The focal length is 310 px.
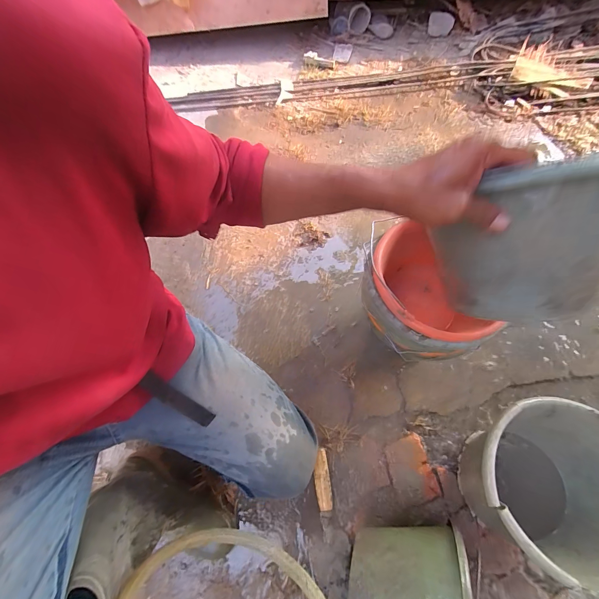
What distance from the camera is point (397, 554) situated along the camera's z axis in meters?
0.490

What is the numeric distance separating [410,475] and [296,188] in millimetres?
640

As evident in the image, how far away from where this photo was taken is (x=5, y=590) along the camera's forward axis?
0.923ft

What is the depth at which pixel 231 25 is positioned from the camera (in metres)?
1.124

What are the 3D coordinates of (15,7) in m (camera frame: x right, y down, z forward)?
(-0.113, -0.116, 0.122)

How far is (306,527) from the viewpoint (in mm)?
635

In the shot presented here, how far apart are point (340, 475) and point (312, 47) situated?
4.997 ft

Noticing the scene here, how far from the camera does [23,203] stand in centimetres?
15.4

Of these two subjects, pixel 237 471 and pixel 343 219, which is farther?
pixel 343 219

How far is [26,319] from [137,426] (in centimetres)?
30.2

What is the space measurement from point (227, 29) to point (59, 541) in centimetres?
149.2

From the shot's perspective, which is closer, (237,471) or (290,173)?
(290,173)

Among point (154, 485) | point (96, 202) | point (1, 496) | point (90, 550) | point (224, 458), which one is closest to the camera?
point (96, 202)

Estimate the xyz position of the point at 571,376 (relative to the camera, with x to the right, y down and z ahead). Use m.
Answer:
(0.658, 0.186, 0.742)

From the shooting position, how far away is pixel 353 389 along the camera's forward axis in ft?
2.366

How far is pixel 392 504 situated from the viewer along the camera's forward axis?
64.2 centimetres

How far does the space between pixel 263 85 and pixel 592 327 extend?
4.118 ft

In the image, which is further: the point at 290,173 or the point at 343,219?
the point at 343,219

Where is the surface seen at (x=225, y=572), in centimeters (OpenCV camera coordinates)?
(-14.6, 53.4, 60.1)

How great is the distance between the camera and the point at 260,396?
510 mm

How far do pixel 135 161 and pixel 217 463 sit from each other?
460 mm

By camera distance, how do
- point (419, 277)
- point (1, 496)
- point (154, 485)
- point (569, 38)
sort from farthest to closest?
point (569, 38) > point (419, 277) > point (154, 485) > point (1, 496)

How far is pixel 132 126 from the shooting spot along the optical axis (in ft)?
0.608
